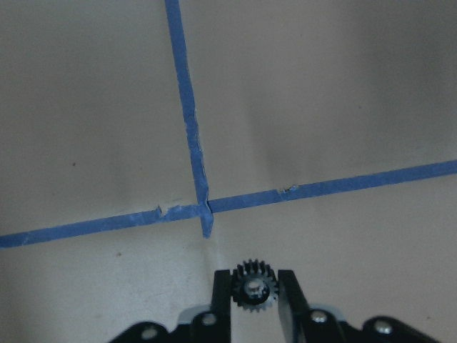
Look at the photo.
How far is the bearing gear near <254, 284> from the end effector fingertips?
0.3 centimetres
